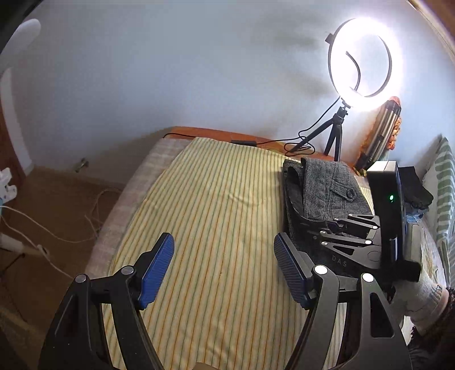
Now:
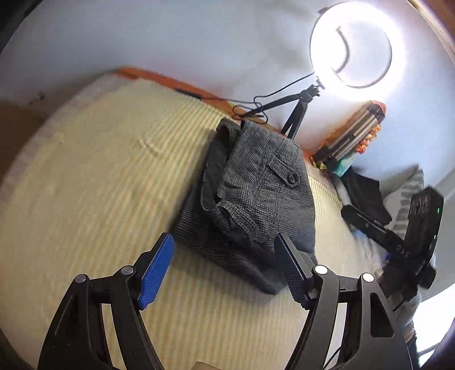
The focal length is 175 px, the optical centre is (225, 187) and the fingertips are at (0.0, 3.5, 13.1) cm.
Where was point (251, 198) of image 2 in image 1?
[328, 220]
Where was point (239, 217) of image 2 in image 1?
[326, 236]
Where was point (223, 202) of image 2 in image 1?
[311, 229]
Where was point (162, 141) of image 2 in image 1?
[247, 191]
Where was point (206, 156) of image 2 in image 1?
[287, 195]
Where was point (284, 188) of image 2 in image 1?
[347, 203]
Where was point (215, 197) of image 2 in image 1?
[305, 226]
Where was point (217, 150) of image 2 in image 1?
[291, 188]
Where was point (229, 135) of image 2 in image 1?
[297, 173]
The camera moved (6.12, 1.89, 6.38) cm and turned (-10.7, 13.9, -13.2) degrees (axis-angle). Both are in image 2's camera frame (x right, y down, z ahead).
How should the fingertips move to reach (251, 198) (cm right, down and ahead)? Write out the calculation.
Same point in image 1: (328, 220)
Lens distortion: too large to triangulate
Depth by eye ≈ 20.8 cm
Right of the camera = (x - centre x) × depth / focal length = (251 - 225) × 20.8 / 175 = 3.1 cm
Down from the camera = (y - centre y) × depth / focal length = (198 - 187) × 20.8 / 175 = 1.3 cm
From the fingertips = (right, down, depth) - fingertips = (3.1, 1.3, 20.8) - (0.0, 3.5, 13.1) = (3.1, -2.2, 7.7) cm
Between the fingers? no
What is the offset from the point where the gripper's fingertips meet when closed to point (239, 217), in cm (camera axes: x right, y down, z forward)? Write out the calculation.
Same point in image 1: (326, 236)
Lens distortion: too large to triangulate
Depth by eye ≈ 18.0 cm
Right of the camera = (x - centre x) × depth / focal length = (239 - 225) × 18.0 / 175 = 1.4 cm
Down from the camera = (y - centre y) × depth / focal length = (217 - 187) × 18.0 / 175 = 3.1 cm
From the fingertips = (right, down, depth) - fingertips = (1.4, 3.1, 18.0) - (0.0, 3.5, 13.1) = (1.4, -0.4, 4.9) cm
Between the fingers? no
